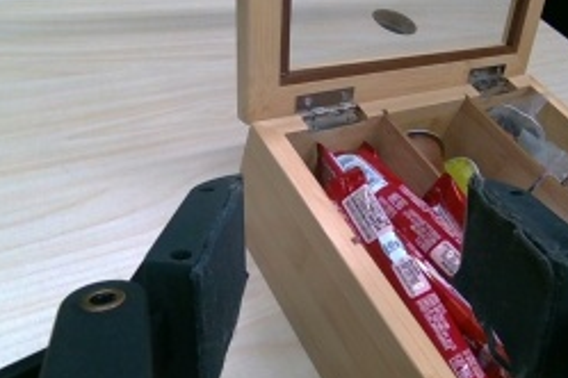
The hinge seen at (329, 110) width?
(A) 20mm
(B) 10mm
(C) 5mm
(A)
